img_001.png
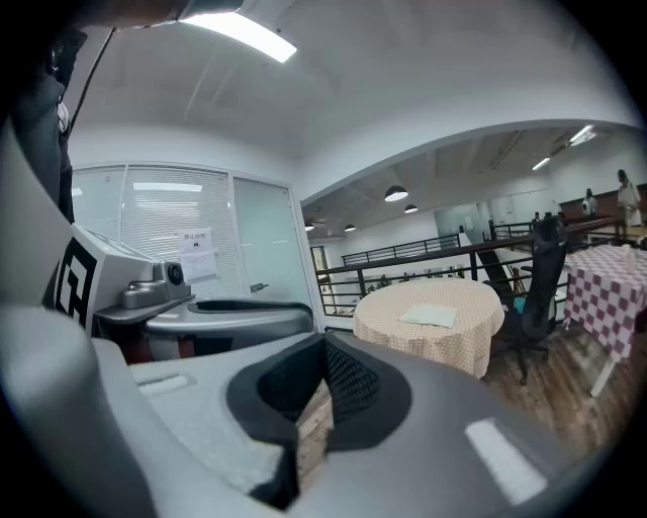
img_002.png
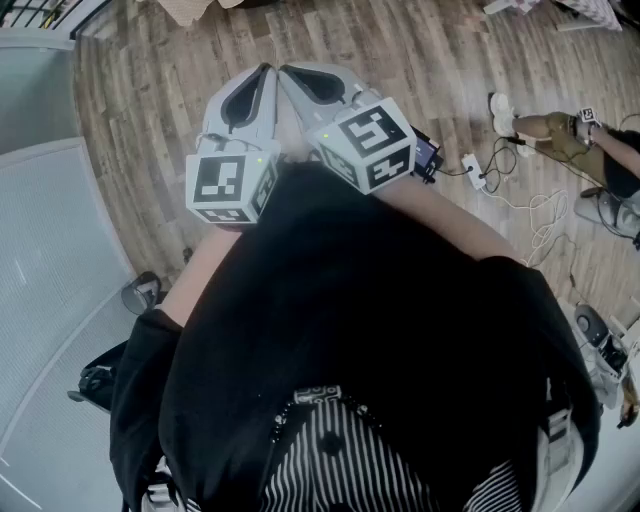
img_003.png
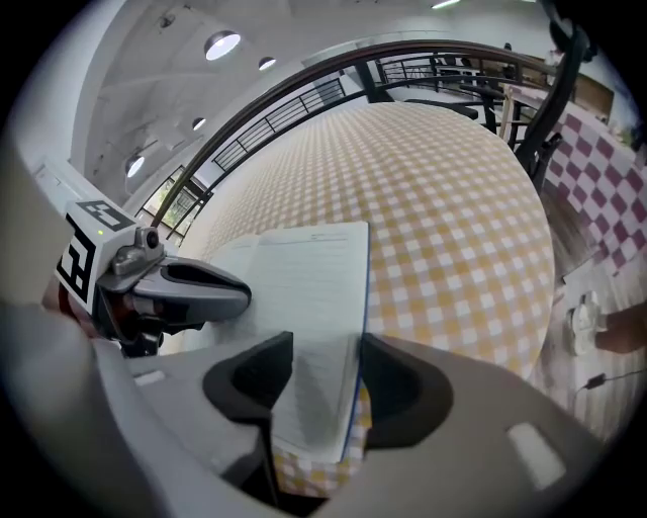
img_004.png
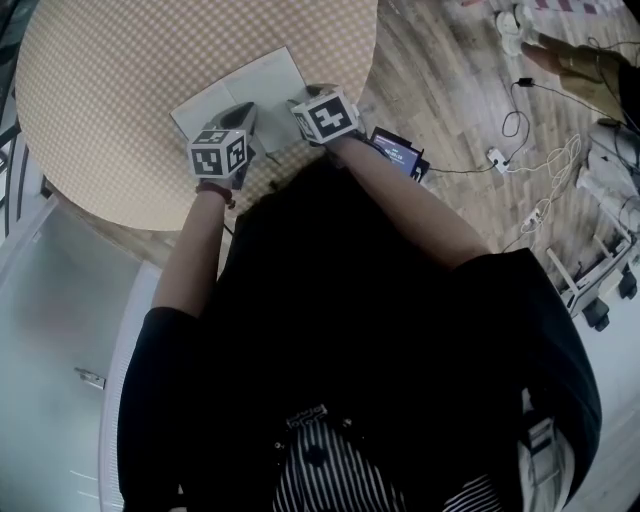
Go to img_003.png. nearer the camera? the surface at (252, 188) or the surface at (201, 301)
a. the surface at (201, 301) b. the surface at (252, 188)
a
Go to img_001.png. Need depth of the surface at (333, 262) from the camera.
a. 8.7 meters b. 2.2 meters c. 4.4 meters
a
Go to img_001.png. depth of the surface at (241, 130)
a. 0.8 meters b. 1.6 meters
b
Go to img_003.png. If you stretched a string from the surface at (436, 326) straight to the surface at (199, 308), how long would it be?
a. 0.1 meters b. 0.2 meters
b
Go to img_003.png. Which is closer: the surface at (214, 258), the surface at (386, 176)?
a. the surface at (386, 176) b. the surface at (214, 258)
a
